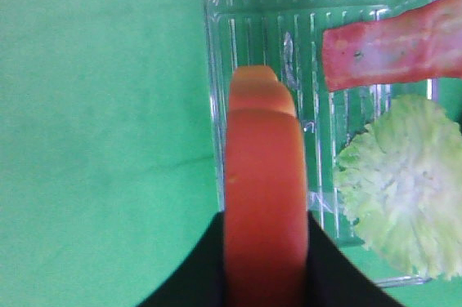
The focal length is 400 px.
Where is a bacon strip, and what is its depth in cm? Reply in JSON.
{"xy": [451, 37], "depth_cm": 21.9}
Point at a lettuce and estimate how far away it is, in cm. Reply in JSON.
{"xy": [414, 197], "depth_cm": 26.4}
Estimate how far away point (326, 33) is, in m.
0.269
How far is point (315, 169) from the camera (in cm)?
29.2
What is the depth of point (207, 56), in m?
0.269
